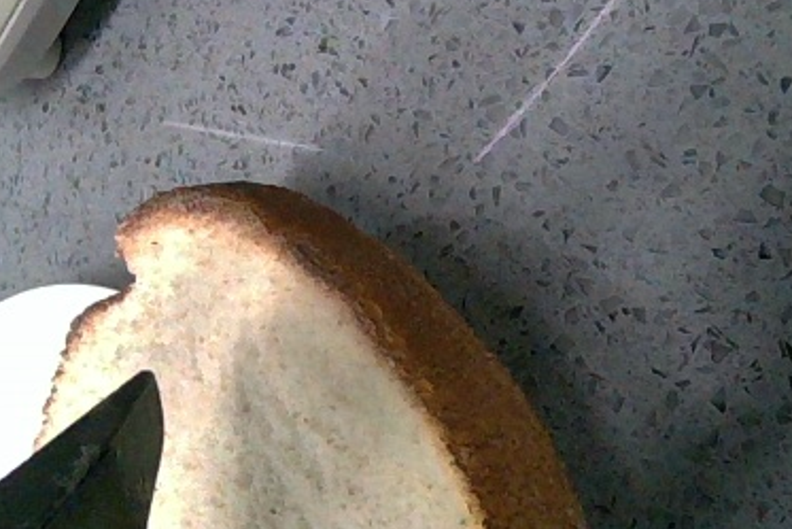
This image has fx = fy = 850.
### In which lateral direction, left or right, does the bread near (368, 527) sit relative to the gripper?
left

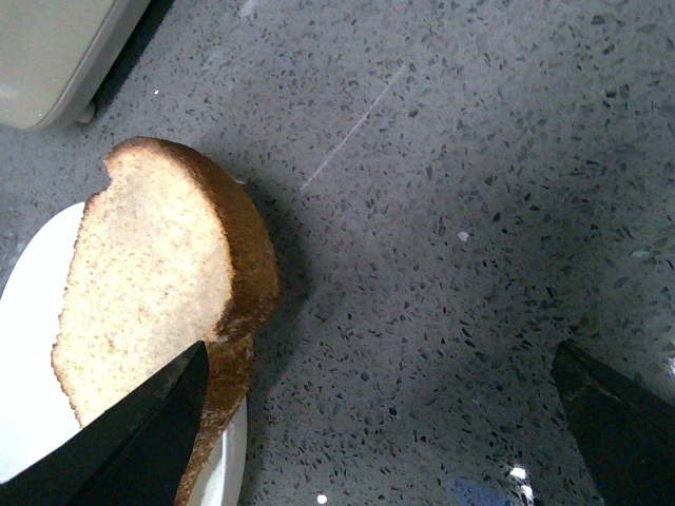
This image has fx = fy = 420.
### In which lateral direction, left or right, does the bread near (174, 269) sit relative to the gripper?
left

